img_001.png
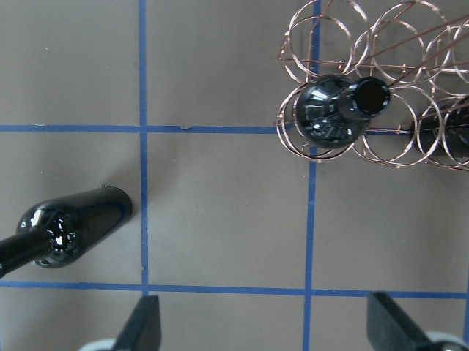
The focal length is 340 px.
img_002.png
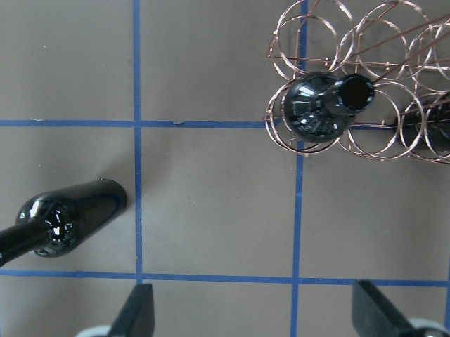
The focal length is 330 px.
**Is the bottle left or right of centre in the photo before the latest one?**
left

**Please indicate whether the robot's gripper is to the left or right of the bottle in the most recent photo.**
right

